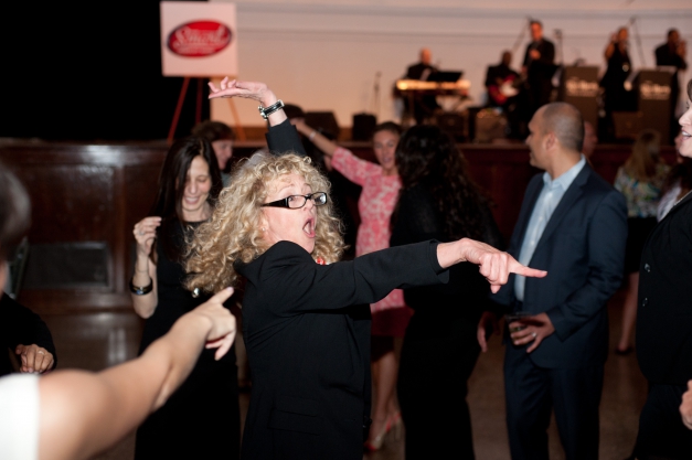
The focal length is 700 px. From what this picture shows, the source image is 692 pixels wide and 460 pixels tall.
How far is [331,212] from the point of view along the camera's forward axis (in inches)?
89.2

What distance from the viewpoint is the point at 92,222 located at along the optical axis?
693cm

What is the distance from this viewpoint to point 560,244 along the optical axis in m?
2.82

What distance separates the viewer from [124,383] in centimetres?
121

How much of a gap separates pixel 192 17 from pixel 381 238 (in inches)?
185

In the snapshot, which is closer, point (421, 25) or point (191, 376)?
point (191, 376)

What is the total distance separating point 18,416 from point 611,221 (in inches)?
92.4

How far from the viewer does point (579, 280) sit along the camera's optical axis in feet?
9.32

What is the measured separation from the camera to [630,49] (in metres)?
12.4

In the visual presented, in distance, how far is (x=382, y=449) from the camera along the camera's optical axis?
390 cm

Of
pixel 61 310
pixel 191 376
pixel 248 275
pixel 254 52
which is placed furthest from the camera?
pixel 254 52

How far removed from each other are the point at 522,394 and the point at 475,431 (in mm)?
1251

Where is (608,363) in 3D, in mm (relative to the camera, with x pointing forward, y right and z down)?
(5266, 1997, 1015)

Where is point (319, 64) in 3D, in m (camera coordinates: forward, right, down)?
(12.08, -0.46, -2.86)

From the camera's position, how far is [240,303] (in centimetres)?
291

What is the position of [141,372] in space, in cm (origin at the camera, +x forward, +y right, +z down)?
(126, -37, 26)

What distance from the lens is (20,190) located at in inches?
46.9

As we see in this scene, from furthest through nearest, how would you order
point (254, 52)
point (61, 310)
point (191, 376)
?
point (254, 52) > point (61, 310) > point (191, 376)

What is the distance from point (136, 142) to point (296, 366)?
6.20 m

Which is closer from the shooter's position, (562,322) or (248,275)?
(248,275)

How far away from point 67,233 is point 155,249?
4453 mm

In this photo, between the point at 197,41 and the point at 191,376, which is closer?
the point at 191,376

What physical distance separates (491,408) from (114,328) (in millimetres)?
3475
